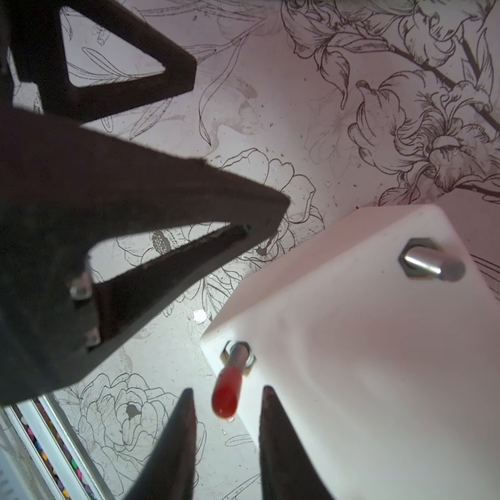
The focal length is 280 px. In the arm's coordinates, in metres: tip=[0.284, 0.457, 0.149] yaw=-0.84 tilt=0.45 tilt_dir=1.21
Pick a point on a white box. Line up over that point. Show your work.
White box: at (373, 368)
Going straight down, the gripper lands at: (227, 405)
Offset right in the picture ≈ 0.052 m
Offset up in the picture ≈ 0.006 m
Picture right, in the arm's axes = (cos(yaw), sin(yaw)) = (cos(-0.84), sin(-0.84)) = (0.667, -0.745)
Picture up, in the arm's axes = (-sin(yaw), cos(yaw)) = (0.745, 0.667)
Move = offset right · picture right + offset up · picture up = 0.052 · (0.667, -0.745) + 0.006 · (0.745, 0.667) = (0.039, -0.035) m
Target = tip + move = (0.284, 0.457) + (0.039, -0.035) = (0.323, 0.422) m
Length of the move = √(0.039² + (-0.035)²) = 0.052 m
Lined up before moving (within 0.02 m)? 0.052 ≥ 0.02, so no
